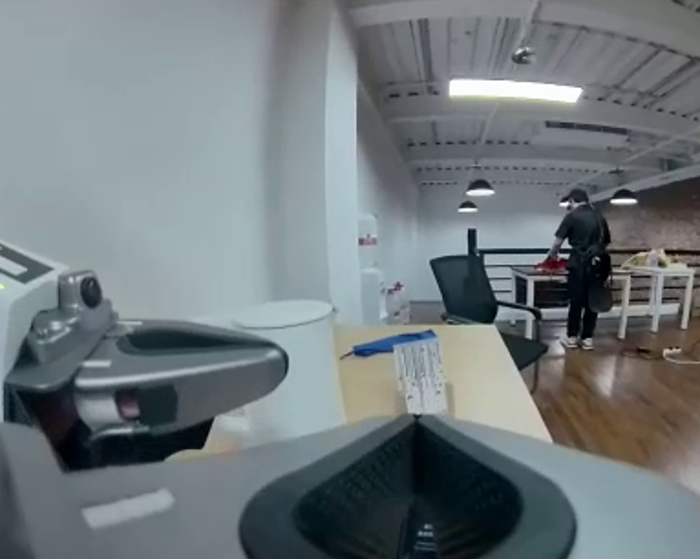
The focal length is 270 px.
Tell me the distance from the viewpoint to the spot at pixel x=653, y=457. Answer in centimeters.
approximately 66.0 centimeters
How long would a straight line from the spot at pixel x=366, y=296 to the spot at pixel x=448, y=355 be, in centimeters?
approximately 148.5 centimeters
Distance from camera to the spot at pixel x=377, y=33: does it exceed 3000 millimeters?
no
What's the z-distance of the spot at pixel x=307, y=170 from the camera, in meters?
approximately 1.391 meters
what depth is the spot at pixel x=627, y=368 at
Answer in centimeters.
approximately 143.4 centimeters
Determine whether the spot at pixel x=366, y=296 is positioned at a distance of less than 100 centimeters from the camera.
no
